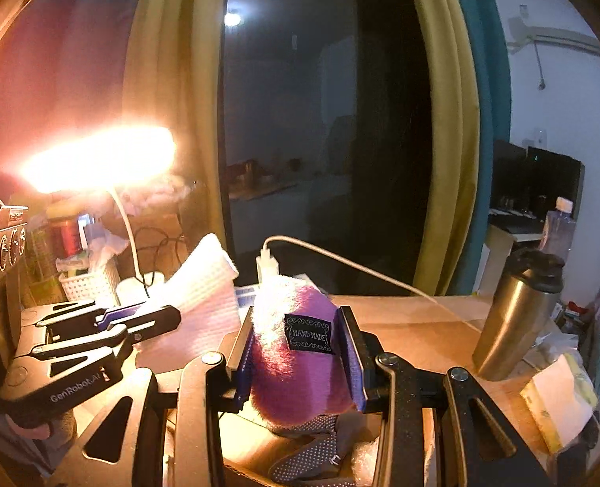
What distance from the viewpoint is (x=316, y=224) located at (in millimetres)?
795

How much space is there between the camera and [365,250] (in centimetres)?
86.0

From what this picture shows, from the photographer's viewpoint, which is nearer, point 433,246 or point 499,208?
point 433,246

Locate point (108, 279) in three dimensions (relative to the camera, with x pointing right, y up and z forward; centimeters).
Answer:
(-31.1, -5.7, 30.4)

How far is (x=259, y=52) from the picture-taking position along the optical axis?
579 mm

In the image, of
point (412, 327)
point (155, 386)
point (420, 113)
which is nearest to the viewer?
point (155, 386)

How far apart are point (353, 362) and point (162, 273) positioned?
0.414m

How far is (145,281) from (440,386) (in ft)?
1.365

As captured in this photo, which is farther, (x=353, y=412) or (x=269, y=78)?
(x=269, y=78)

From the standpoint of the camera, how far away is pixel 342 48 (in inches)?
25.68

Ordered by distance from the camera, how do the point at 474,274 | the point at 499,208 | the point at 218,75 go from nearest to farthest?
the point at 218,75 → the point at 474,274 → the point at 499,208

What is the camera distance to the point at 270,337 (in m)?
0.092

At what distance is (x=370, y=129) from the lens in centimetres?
73.2

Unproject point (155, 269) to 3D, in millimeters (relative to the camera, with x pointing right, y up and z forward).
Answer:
(-259, -46, 380)

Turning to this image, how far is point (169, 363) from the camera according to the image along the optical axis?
15.2cm

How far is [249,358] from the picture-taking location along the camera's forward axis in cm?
8.5

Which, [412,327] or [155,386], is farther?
[412,327]

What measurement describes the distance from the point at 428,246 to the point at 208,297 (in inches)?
31.31

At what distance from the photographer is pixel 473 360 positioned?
0.821 ft

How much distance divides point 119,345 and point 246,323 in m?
0.081

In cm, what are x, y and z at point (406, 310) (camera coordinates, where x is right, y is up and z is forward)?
(18.4, -11.5, 38.2)

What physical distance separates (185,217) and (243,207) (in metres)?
0.298

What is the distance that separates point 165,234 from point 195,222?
0.312 ft
